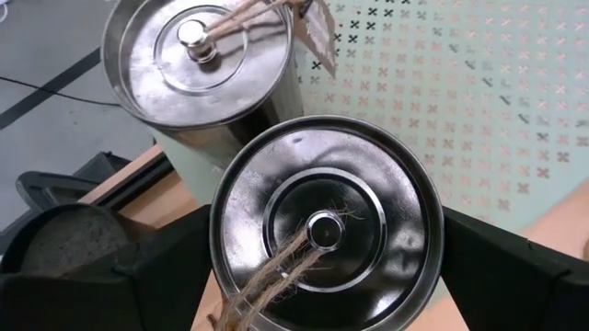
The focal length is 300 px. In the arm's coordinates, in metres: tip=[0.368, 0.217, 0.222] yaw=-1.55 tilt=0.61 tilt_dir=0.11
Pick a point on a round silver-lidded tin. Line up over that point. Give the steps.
Round silver-lidded tin: pixel (326, 177)
Going straight down, the gripper lands at: (324, 220)
Gap right in the image ≈ 0.000 m
Gap up in the image ≈ 0.012 m
Image right, in the arm's axes = (cos(yaw), sin(yaw)) = (cos(-1.55), sin(-1.55)) = (0.021, -1.000)
Image up, in the arm's axes = (-sin(yaw), cos(yaw)) = (1.000, 0.021)
Move = gap right · image right + gap up · image up = 0.000 · (0.021, -1.000) + 0.012 · (1.000, 0.021) = (0.012, 0.000) m
Goal = tip + move = (0.368, 0.217) + (0.012, 0.000) = (0.380, 0.217) m
Length of the move = √(0.012² + 0.000²) = 0.012 m
Lined up before moving (within 0.02 m)? 0.012 < 0.02, so yes
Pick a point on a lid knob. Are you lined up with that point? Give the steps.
Lid knob: pixel (193, 36)
Going straight down, the gripper lands at: (324, 220)
Gap right in the image ≈ -0.048 m
Gap up in the image ≈ 0.067 m
Image right, in the arm's axes = (cos(yaw), sin(yaw)) = (cos(-1.55), sin(-1.55)) = (0.021, -1.000)
Image up, in the arm's axes = (-sin(yaw), cos(yaw)) = (1.000, 0.021)
Move = gap right · image right + gap up · image up = -0.048 · (0.021, -1.000) + 0.067 · (1.000, 0.021) = (0.066, 0.049) m
Goal = tip + move = (0.368, 0.217) + (0.066, 0.049) = (0.434, 0.266) m
Length of the move = √(0.066² + 0.049²) = 0.082 m
Lined up (within 0.02 m)? 0.082 ≥ 0.02, so no
